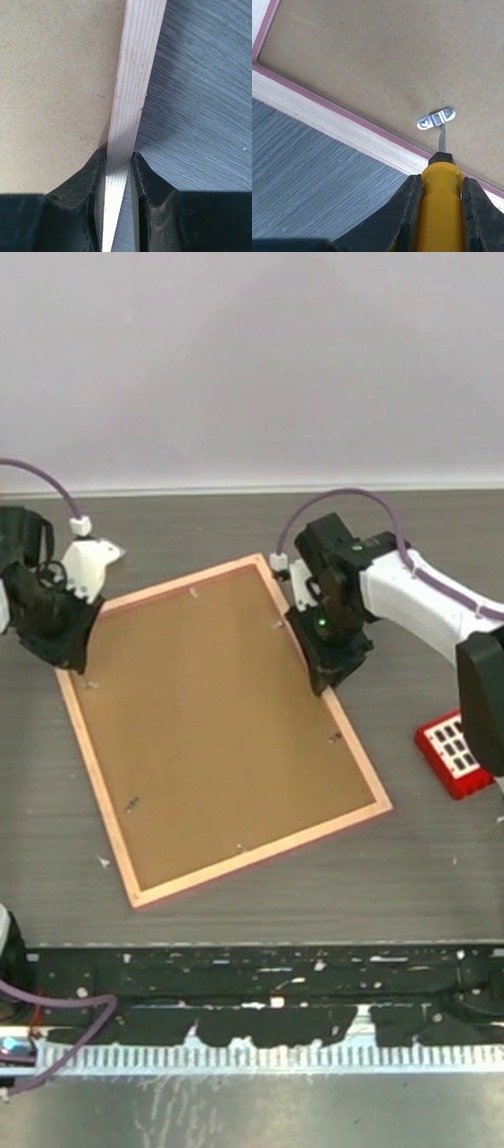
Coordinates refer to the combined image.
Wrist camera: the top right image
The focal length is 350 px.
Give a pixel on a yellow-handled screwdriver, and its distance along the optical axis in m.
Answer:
(440,246), 0.094 m

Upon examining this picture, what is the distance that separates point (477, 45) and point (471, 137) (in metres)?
0.057

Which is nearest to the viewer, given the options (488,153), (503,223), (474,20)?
(503,223)

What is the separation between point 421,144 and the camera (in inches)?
8.75

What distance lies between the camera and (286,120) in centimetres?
23.5

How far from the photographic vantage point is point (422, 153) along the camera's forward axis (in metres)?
0.221

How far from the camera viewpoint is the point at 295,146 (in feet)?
0.790

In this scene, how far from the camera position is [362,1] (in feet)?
0.649

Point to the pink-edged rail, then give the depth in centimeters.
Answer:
(346, 120), 21.8 centimeters

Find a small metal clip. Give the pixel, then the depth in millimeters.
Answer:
(436, 118), 213 millimeters

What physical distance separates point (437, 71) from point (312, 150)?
0.097 meters

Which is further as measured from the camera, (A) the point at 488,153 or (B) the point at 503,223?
(A) the point at 488,153

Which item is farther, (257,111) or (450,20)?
(257,111)

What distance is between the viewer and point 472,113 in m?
0.208

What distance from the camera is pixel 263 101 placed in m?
0.217

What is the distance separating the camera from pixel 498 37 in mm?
189

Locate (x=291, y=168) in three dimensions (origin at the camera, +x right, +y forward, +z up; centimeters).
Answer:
(-5.6, 24.7, -2.9)

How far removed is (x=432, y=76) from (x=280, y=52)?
0.288 ft

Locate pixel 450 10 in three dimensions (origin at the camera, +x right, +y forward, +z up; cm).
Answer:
(4.0, 19.0, 6.3)
